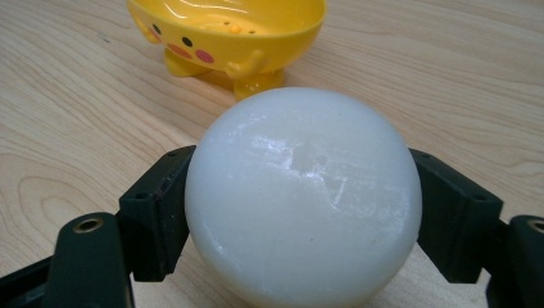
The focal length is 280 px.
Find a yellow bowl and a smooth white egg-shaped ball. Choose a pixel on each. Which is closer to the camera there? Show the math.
Yellow bowl: pixel (243, 37), depth ~ 12.7 cm
Smooth white egg-shaped ball: pixel (303, 190), depth ~ 6.8 cm
Compare the depths: 6.8 < 12.7
Closer: smooth white egg-shaped ball
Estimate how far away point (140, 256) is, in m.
0.068
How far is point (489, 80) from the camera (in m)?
0.180
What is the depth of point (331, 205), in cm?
6.7
